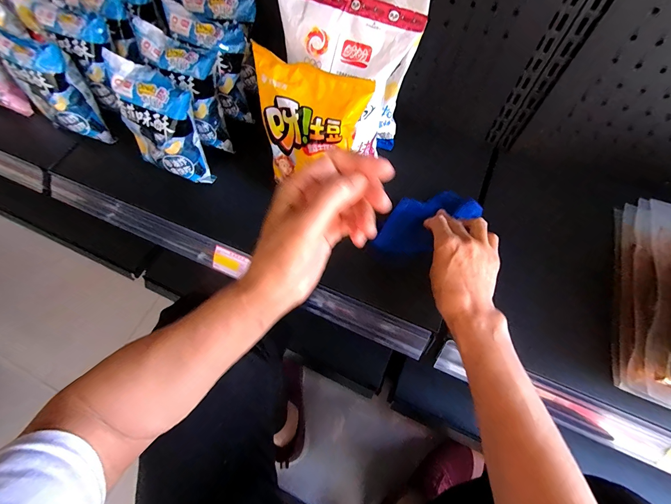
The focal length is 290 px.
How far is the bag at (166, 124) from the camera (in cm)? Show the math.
Edges: (103, 48), (213, 182)
True size ≈ 26.3 cm
Size in pixels = √((213 - 103)² + (182 - 48)²) = 173 px
Depth = focal length · true size / size in pixels = 290 · 26.3 / 173 = 44.1 cm
